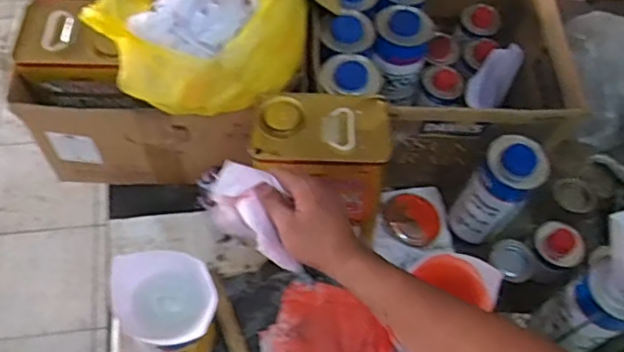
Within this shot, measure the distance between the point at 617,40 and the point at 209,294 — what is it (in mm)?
730

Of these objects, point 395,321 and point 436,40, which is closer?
point 395,321

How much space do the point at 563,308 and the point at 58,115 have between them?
0.716m

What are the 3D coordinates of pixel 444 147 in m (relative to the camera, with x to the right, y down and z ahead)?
(0.199, -0.042, 0.872)

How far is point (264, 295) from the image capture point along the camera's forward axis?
32.91 inches

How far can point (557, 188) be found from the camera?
0.927 meters

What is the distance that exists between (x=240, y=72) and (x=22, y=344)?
1.142 m

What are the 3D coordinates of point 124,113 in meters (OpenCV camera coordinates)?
(-0.251, -0.083, 0.771)

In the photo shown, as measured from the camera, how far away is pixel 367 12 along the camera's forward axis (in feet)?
2.905

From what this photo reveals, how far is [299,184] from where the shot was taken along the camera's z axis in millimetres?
590

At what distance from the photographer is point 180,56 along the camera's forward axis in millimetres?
639

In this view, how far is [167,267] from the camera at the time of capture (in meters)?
0.681

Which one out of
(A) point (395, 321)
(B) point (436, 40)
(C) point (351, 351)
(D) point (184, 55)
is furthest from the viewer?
(B) point (436, 40)

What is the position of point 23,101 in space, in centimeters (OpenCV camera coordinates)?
(-38.5, -9.8, 76.6)

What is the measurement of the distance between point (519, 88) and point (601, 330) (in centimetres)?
43.0

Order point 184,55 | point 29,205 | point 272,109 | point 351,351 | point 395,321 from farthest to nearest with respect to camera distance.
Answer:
1. point 29,205
2. point 351,351
3. point 272,109
4. point 184,55
5. point 395,321

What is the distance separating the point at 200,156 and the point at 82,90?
183 mm

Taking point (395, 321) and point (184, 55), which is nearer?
point (395, 321)

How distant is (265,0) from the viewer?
0.657 m

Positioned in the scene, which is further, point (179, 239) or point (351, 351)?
point (179, 239)

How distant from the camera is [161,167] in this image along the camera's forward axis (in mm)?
874

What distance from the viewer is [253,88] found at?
70.6 centimetres

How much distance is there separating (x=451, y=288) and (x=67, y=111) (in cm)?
55.9
